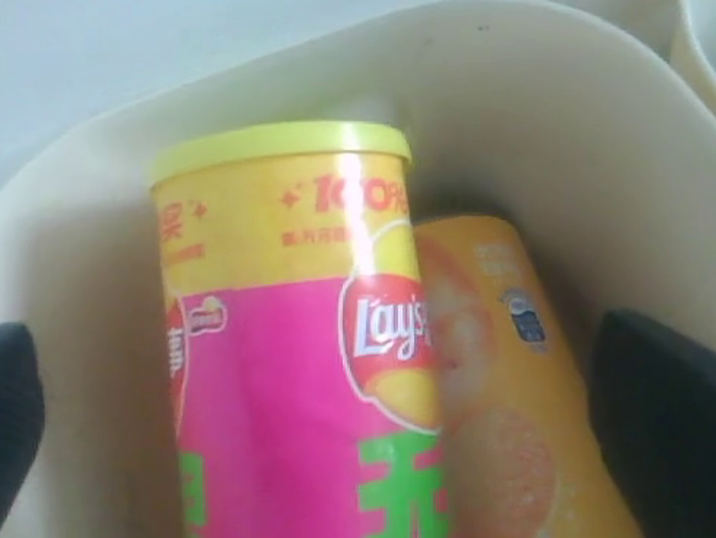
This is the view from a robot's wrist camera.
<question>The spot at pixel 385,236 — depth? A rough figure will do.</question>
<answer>0.17 meters</answer>
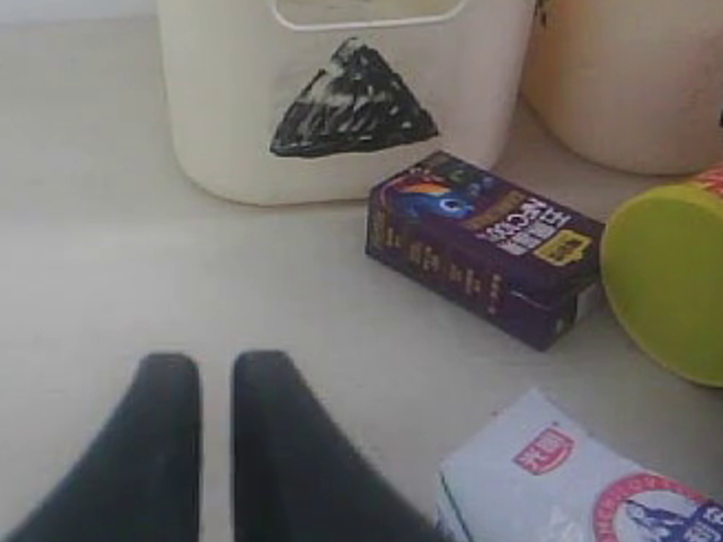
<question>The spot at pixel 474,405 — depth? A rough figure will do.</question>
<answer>0.39 meters</answer>
